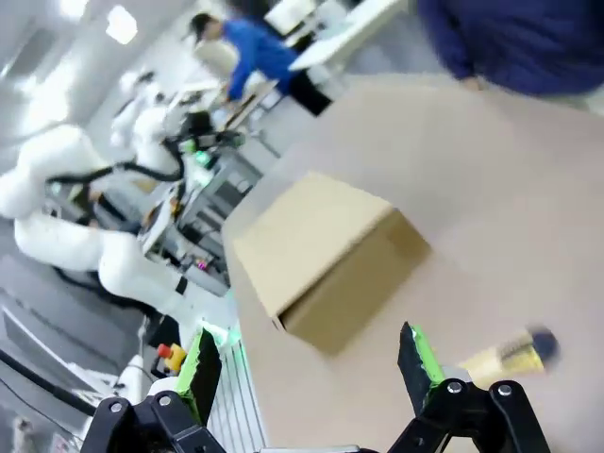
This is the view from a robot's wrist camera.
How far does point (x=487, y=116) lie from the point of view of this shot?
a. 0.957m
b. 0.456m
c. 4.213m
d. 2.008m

b. 0.456m

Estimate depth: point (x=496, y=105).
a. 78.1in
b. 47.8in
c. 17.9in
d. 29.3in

c. 17.9in

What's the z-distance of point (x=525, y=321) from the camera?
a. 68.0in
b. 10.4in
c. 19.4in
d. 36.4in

b. 10.4in

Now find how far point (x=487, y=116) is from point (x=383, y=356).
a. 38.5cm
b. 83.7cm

a. 38.5cm

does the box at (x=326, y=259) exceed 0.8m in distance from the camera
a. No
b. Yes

a. No

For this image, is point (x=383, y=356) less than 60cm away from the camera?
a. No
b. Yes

b. Yes

